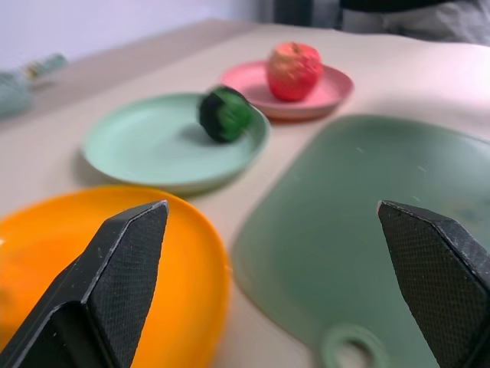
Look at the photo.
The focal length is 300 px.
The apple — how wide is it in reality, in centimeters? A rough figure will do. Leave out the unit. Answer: 8
